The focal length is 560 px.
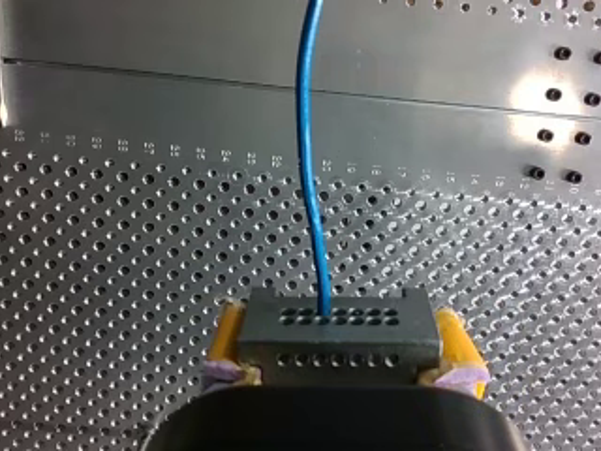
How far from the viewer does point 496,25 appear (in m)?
0.413

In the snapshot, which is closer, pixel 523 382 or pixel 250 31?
pixel 250 31

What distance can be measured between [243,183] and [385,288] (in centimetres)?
14.9

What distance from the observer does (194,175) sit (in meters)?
0.456

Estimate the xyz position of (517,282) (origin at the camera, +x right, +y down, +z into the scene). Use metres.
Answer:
(0.184, 0.049, 0.469)

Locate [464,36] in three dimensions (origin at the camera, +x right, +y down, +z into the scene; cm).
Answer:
(12.1, -13.9, 41.6)

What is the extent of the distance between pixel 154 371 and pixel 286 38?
11.98 inches

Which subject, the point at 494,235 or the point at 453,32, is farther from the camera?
the point at 494,235

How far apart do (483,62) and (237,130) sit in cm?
19.3

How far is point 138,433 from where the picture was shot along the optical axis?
20.75 inches

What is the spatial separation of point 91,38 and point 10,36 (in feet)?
0.194

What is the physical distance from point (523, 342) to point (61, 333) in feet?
1.319

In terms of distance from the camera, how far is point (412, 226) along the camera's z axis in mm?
460

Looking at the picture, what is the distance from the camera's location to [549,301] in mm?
473

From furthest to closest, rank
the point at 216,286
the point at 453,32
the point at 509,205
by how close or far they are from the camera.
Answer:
the point at 216,286 → the point at 509,205 → the point at 453,32

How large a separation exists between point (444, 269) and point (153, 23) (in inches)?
11.66

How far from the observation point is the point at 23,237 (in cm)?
47.9

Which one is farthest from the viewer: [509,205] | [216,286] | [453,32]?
[216,286]

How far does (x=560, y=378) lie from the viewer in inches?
19.41

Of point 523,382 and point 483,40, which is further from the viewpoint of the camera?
point 523,382

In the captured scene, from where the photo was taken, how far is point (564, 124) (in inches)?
16.95

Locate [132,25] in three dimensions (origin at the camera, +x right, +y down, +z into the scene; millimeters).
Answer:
(-122, -146, 427)

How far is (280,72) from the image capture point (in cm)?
43.0
